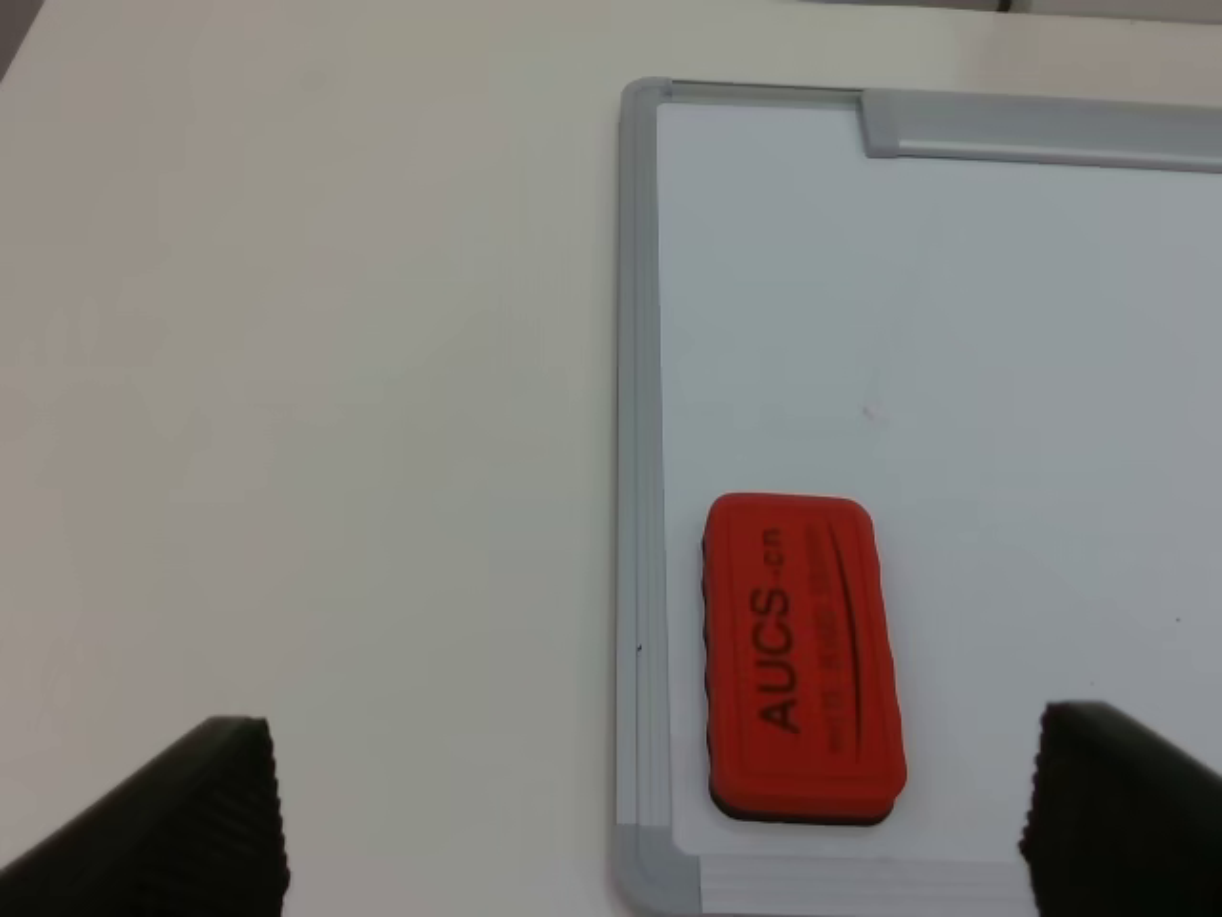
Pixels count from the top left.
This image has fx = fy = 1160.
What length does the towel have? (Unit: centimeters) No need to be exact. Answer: not visible
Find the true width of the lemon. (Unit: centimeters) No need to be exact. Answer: no lemon in this image
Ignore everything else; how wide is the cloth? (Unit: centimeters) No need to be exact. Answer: no cloth in view
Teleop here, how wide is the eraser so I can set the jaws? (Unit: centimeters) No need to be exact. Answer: 6
